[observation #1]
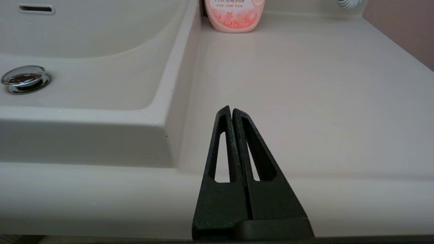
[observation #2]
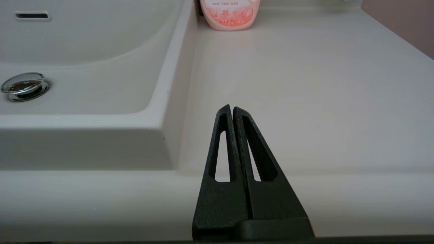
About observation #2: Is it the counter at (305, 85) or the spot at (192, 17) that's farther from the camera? The spot at (192, 17) is farther.
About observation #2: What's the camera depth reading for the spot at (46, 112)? Close to 14in.
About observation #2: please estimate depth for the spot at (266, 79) Maybe 12in.
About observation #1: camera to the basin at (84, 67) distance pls Depth: 16in.
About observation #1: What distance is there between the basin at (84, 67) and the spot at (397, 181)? Looks like 20in.
